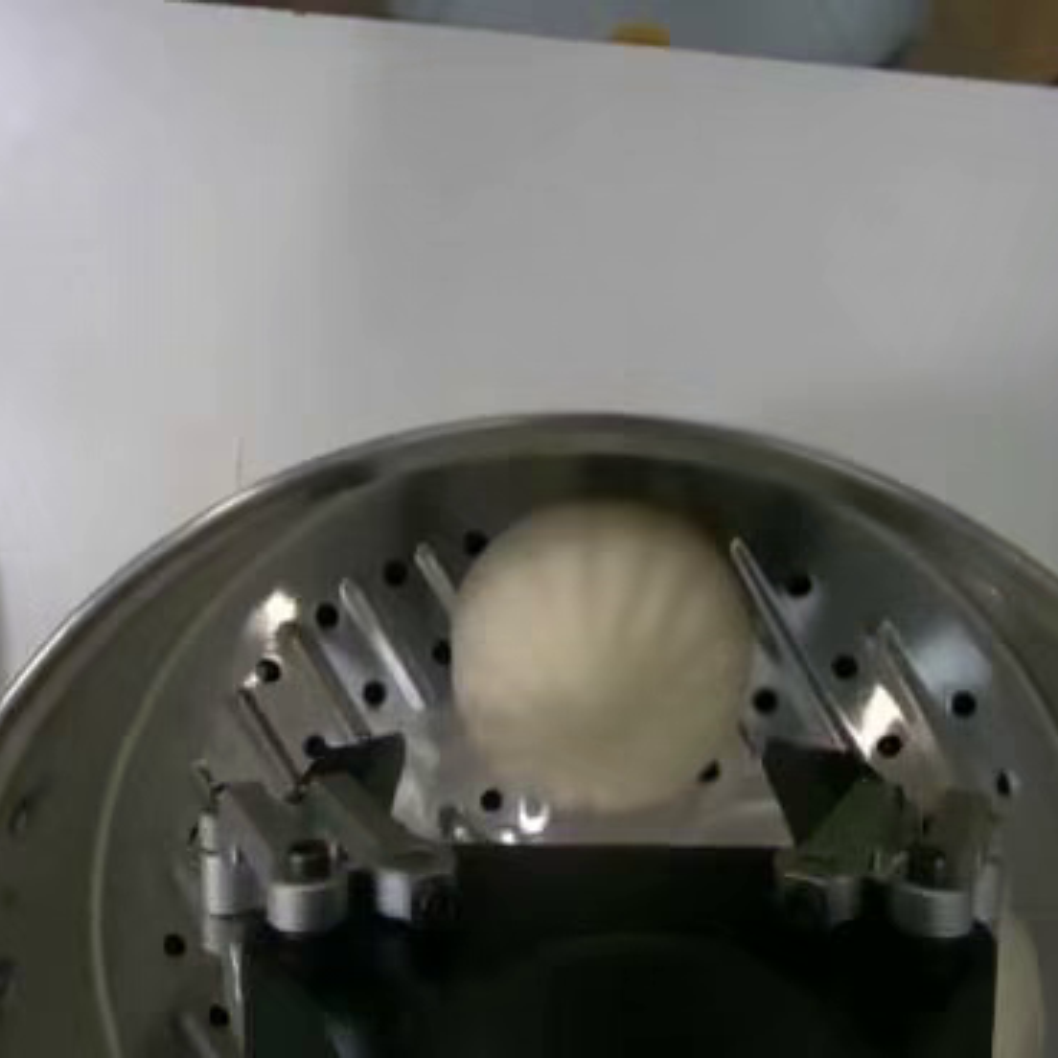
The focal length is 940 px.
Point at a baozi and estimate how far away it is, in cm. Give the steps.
Pixel: (599, 659)
Edges: (452, 656), (754, 656)
Size in pixels = 754 - 452 = 302 px
Physical size ≈ 7.2 cm
Distance from the camera = focal length × physical size / size in pixels = 940 × 7.2 / 302 = 22.4 cm
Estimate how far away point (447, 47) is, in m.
0.38
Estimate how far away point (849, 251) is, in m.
0.38
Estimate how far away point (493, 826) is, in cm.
26.1
